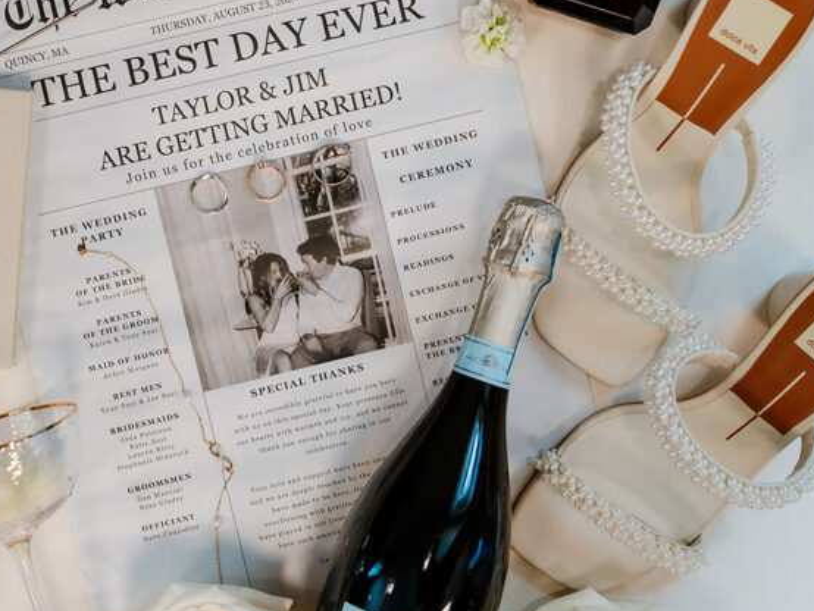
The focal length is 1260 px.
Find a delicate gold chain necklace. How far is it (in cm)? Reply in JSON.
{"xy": [185, 398], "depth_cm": 67.2}
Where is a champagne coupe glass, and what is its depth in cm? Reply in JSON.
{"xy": [9, 513], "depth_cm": 61.8}
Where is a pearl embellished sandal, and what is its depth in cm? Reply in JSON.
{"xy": [667, 169], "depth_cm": 67.6}
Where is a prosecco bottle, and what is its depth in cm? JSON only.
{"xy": [420, 557], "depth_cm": 62.2}
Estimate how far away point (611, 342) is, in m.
0.673
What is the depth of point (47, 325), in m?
0.673
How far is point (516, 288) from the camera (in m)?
0.589
